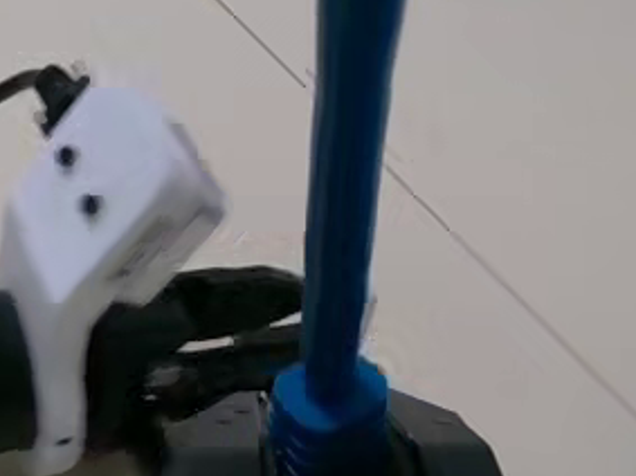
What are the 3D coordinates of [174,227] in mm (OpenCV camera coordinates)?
(-35, -2, 214)

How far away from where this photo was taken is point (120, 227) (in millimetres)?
210

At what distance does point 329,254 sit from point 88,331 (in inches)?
6.79

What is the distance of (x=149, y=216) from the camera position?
20.8cm

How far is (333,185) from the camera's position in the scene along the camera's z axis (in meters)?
0.067

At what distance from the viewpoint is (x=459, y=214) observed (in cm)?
46.4

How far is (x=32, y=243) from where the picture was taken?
0.742 ft

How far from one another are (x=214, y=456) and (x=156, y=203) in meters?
0.137

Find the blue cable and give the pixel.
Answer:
[358,138]

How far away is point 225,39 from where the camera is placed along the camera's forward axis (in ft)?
2.001

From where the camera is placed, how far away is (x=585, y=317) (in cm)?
40.8

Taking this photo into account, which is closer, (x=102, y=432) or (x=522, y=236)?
(x=102, y=432)

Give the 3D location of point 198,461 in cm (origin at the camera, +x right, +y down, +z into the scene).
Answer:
(-1.0, 1.9, 7.5)

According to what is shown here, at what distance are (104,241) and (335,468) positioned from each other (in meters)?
0.143

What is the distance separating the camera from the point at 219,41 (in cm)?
60.5
